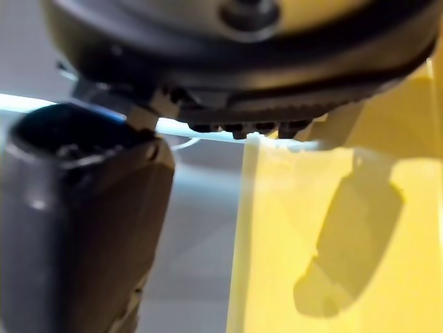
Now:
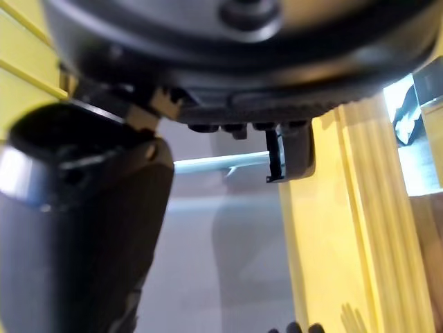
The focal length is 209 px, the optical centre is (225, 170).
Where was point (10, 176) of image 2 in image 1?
moved
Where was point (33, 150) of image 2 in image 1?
on the gripper
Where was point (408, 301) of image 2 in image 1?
out of view
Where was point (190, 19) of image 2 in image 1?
moved
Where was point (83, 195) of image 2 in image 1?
on the gripper
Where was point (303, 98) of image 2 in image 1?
on the gripper
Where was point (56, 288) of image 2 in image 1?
on the gripper
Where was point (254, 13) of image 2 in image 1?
moved
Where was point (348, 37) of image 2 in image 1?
on the gripper
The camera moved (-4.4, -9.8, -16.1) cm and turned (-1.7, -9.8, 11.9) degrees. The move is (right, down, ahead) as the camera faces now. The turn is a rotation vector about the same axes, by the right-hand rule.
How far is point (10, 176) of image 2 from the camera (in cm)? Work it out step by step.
Same point in image 1: it moved, so can't triangulate
Depth by eye ≈ 3.7 cm
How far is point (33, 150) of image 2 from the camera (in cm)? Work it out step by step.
Same point in image 1: it moves with the camera, so can't triangulate
Depth by eye ≈ 3.6 cm
